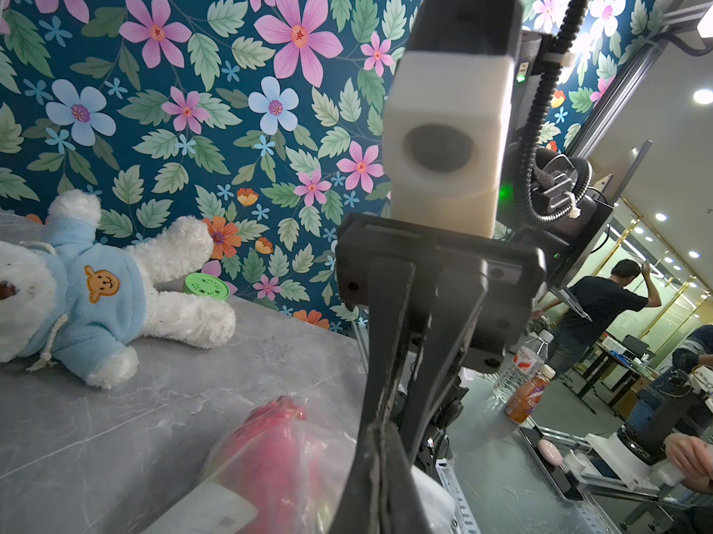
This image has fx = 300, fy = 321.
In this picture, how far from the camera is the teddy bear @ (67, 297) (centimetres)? 30.9
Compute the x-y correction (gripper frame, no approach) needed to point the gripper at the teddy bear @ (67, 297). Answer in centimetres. left 32.8 / down 7.6
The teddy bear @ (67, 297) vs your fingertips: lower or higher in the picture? higher
